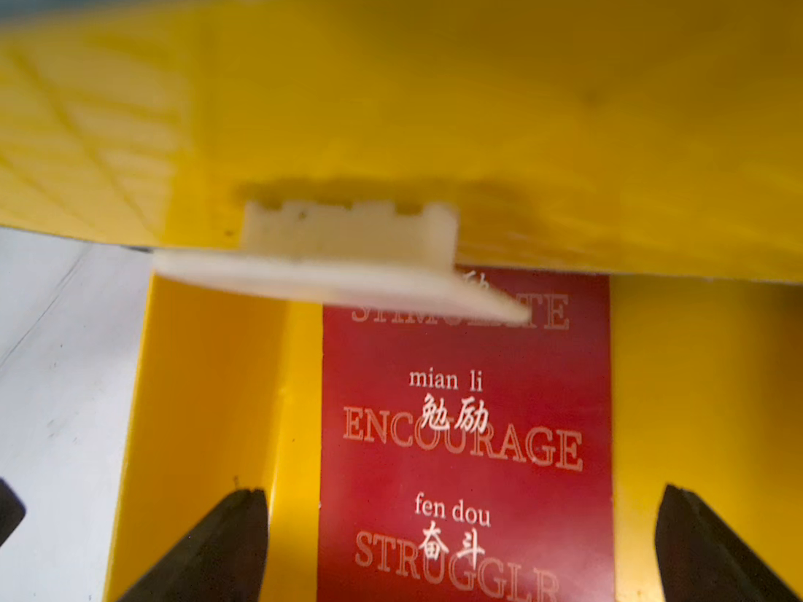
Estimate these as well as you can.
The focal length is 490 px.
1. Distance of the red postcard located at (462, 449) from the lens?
Roughly 15.4 cm from the viewpoint.
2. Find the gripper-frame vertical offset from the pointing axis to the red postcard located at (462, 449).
Go 3.7 cm down.
